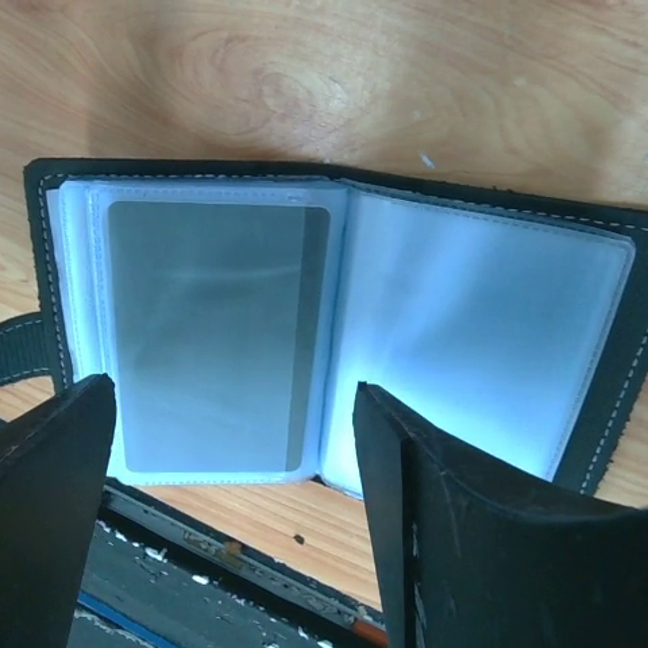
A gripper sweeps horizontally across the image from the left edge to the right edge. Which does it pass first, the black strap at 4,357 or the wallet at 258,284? the black strap
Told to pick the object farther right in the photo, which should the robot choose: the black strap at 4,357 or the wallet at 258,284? the wallet
